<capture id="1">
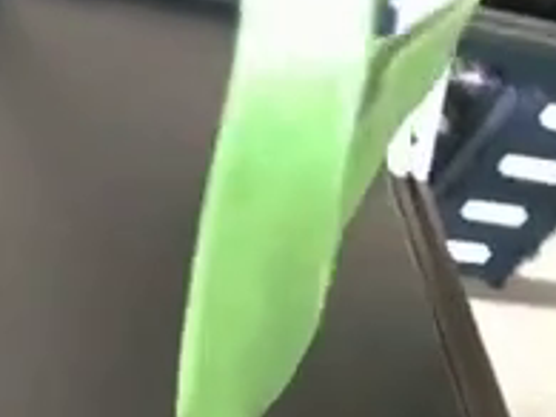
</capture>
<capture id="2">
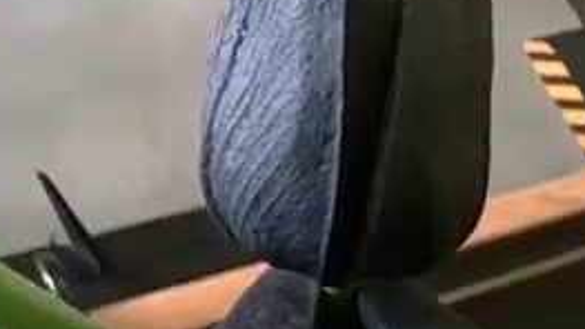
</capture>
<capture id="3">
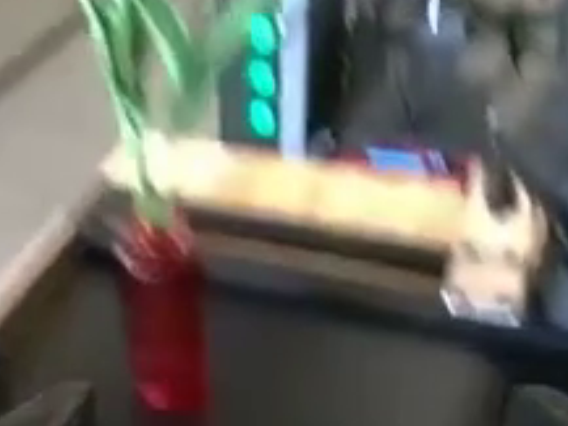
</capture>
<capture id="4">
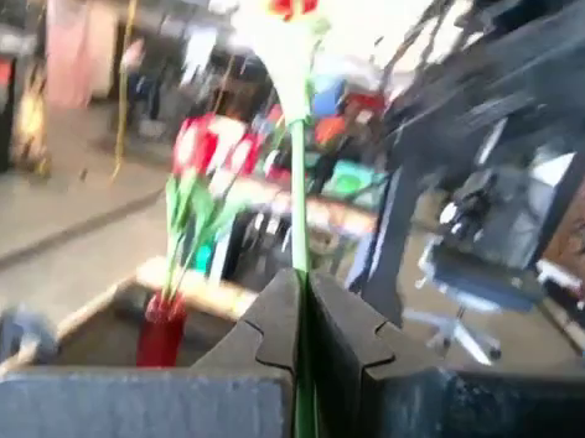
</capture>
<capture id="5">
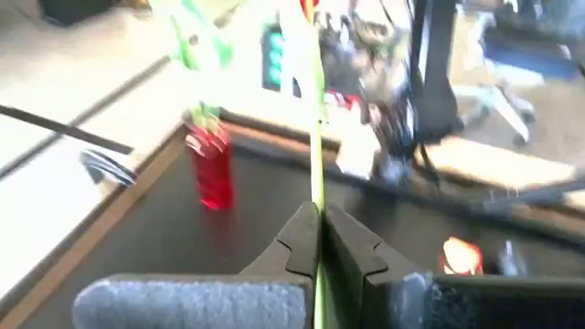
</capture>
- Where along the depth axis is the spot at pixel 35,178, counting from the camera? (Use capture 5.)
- The distance between the lens and the spot at pixel 35,178 is 152.0cm.
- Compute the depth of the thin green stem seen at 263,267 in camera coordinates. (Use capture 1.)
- Seen from the camera, the thin green stem seen at 263,267 lies at a depth of 10.5cm.
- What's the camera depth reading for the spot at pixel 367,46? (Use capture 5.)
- In camera coordinates, the spot at pixel 367,46 has a depth of 224.9cm.
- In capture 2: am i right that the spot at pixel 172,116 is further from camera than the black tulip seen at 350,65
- Yes.
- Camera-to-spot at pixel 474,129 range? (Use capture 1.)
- From the lens, the spot at pixel 474,129 is about 60.8cm away.
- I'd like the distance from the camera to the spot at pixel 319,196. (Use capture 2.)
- From the lens, the spot at pixel 319,196 is about 9.4cm away.
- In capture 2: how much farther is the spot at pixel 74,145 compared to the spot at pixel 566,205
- Taking the spot at pixel 566,205 as the reference, the spot at pixel 74,145 is farther away by 89.8cm.
